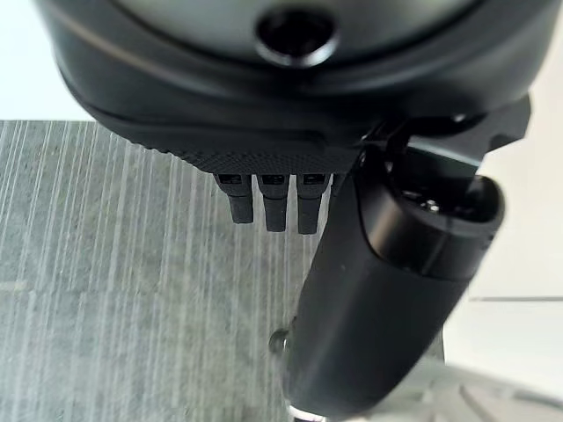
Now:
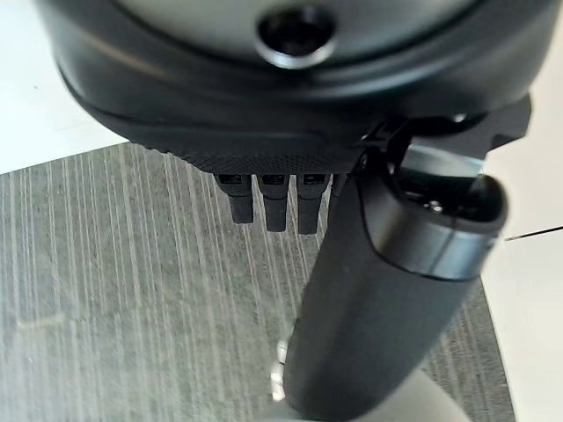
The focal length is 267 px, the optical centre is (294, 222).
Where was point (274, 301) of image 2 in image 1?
[250, 313]
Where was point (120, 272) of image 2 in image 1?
[98, 250]
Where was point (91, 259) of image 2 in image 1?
[70, 231]
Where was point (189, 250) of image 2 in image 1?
[177, 244]
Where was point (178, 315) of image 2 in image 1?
[149, 307]
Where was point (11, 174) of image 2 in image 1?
[6, 123]
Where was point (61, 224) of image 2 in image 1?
[46, 187]
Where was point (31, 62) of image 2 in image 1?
hidden
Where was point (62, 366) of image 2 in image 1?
[10, 336]
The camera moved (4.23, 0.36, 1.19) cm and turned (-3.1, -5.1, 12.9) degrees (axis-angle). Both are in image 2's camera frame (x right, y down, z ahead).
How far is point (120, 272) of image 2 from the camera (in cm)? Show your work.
Match in image 1: (98, 250)
Lens distortion: small
Corrected for the turn = (98, 250) rotated by (3.1, 5.1, -12.9) degrees = (142, 272)
Disparity in x = 142 - 120 = 22 px
Pixels from centre = 142 - 294 = -152 px
Depth = (focal length * move right - pixels from centre * move ahead) / disparity = (267 * 4.23 - (-152) * 1.19) / 22 = (1129.41 - (-180.88)) / 22 = 1310.29 / 22 = 59.6 cm
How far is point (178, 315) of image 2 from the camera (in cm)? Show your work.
Match in image 1: (149, 307)
Lens distortion: small
Corrected for the turn = (149, 307) rotated by (3.1, 5.1, -12.9) degrees = (200, 314)
Disparity in x = 200 - 178 = 22 px
Pixels from centre = 200 - 294 = -94 px
Depth = (focal length * move right - pixels from centre * move ahead) / disparity = (267 * 4.23 - (-94) * 1.19) / 22 = (1129.41 - (-111.86)) / 22 = 1241.27 / 22 = 56.4 cm
